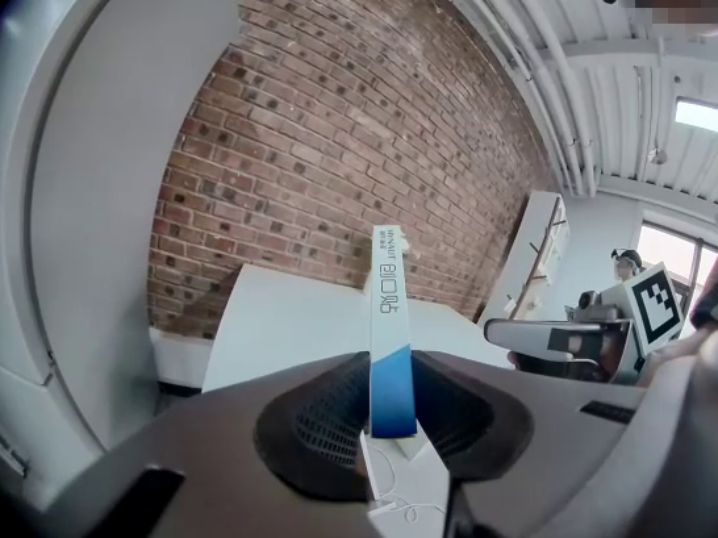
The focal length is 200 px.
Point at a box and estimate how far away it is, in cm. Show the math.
Position in the image: (388, 328)
Endpoints: (370, 332), (409, 332)
Size in pixels = 409 - 370 = 39 px
Physical size ≈ 2.1 cm
Distance from the camera = focal length × physical size / size in pixels = 200 × 2.1 / 39 = 10.8 cm
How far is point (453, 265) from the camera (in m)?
1.30
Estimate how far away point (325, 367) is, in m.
0.08
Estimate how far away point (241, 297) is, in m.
0.46
